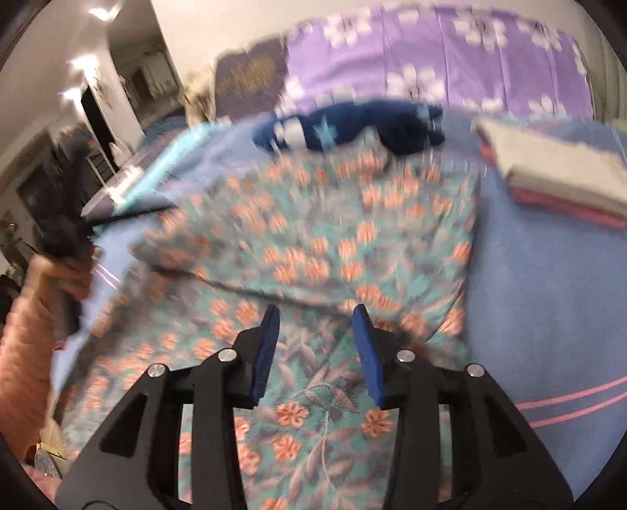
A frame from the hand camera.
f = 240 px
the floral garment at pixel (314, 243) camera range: 9.1 in
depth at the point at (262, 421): 5.2 in
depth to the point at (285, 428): 4.9 in
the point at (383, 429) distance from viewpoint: 4.4 in
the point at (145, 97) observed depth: 104.9 in
